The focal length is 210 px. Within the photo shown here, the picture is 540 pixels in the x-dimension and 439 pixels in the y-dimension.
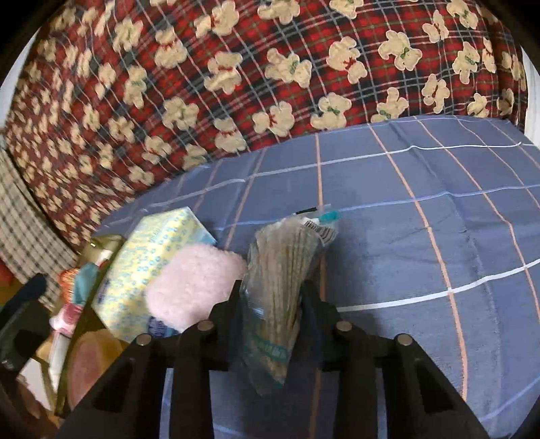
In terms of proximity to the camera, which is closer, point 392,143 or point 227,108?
point 392,143

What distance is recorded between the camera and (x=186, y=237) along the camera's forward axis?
17.1cm

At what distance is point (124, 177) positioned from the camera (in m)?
0.409

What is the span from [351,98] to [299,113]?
0.089m

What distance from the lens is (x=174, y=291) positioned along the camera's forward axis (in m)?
0.121

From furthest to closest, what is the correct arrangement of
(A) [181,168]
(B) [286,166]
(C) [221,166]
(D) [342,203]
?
(A) [181,168] > (C) [221,166] > (B) [286,166] > (D) [342,203]

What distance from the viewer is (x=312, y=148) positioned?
27.7cm

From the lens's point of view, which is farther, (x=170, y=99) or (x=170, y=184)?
(x=170, y=184)

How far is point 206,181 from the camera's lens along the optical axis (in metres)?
0.329

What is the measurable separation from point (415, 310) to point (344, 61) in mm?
324

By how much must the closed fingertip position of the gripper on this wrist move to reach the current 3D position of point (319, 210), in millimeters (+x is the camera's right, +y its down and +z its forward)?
(30, -51, 8)

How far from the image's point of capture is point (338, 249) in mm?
152

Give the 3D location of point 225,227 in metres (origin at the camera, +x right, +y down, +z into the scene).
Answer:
(-0.051, -0.006, 0.223)

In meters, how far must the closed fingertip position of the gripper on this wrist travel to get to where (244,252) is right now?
0.064

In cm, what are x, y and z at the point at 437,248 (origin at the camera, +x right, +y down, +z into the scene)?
(12.0, 1.1, 11.6)

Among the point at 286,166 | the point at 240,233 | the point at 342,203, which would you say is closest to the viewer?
the point at 342,203

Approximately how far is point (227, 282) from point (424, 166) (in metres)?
0.225

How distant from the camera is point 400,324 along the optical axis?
3.84 inches

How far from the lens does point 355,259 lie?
14.1 centimetres

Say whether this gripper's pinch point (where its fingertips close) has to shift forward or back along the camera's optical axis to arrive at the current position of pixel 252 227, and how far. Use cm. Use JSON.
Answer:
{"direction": "forward", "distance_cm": 7.6}

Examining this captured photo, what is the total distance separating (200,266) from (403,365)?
0.420 feet

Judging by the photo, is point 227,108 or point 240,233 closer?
point 240,233

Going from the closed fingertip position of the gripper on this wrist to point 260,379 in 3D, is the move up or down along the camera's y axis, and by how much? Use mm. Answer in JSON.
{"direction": "down", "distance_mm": 42}

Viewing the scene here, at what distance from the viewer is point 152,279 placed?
5.31 inches

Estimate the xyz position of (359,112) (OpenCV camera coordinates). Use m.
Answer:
(0.143, -0.196, 0.277)

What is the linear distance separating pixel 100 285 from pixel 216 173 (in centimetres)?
25.0

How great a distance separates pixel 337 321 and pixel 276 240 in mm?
60
